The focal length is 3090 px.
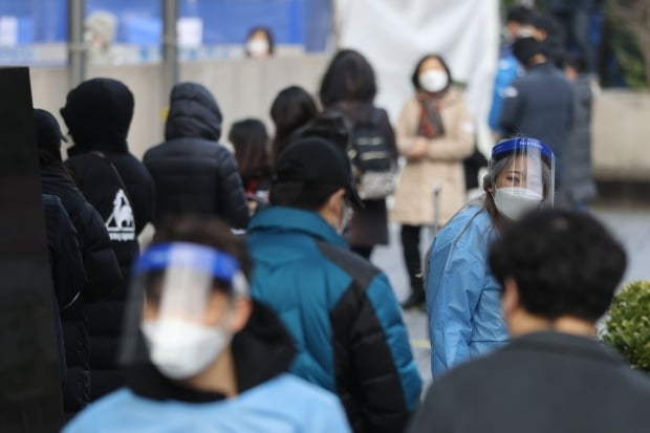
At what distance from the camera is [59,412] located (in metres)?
9.54

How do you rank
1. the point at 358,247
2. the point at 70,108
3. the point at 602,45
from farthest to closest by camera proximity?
the point at 602,45 → the point at 358,247 → the point at 70,108

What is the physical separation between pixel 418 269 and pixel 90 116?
7706mm

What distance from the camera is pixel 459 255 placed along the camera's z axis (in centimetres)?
1017

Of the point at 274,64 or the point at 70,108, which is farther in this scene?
the point at 274,64

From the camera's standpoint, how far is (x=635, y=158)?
32.6 meters

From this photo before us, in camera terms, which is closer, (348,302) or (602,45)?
(348,302)

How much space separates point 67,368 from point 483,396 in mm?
6023

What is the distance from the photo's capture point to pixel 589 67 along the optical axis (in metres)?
33.6

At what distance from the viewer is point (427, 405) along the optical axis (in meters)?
5.74

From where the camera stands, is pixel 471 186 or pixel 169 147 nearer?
pixel 169 147

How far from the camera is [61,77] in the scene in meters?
18.1

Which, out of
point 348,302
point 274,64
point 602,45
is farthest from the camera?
point 602,45

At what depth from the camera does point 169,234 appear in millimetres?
5892

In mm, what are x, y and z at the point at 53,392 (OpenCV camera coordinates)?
(-836, 544, 9529)

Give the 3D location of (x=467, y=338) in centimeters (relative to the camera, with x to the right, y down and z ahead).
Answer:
(46, 40, 1008)

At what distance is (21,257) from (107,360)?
349cm

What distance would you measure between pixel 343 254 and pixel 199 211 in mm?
6910

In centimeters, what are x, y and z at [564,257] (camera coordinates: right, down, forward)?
(44, 8, 572)

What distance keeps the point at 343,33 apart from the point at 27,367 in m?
18.5

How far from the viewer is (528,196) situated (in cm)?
1019

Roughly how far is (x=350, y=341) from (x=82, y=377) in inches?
142

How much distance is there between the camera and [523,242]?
18.9 ft
